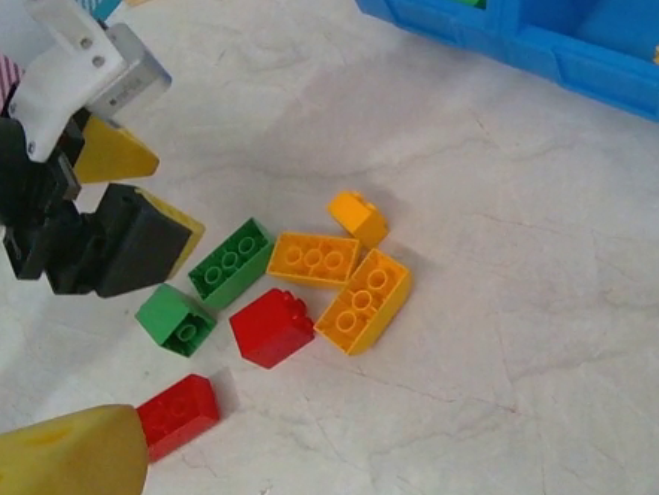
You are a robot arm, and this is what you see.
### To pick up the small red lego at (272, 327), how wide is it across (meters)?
0.049 meters wide.

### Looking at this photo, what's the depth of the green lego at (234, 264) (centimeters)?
That's 41.6 centimeters.

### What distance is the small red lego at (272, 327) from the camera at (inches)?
Approximately 14.5 inches.

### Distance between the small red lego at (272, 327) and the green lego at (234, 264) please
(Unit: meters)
About 0.070 meters apart.

